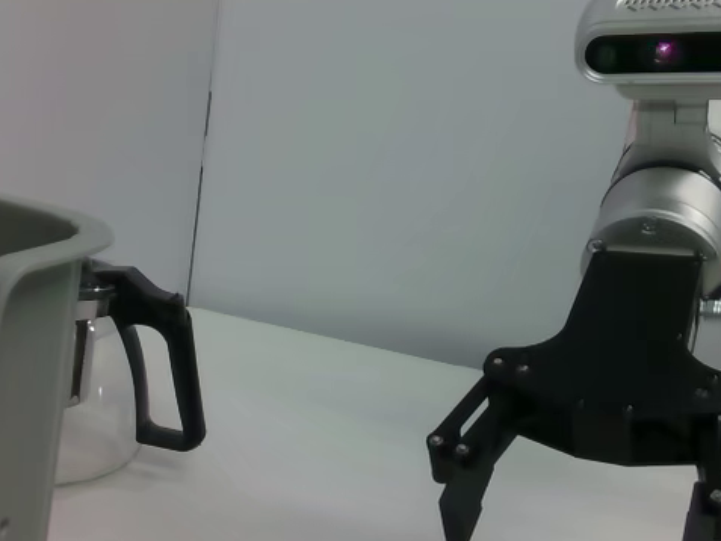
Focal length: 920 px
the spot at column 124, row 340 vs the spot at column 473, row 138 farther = the spot at column 473, row 138
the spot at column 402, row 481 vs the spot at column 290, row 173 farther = the spot at column 290, row 173
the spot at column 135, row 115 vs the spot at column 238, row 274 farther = the spot at column 238, row 274
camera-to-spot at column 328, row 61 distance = 34.0 inches
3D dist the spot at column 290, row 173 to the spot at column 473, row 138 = 7.0 inches
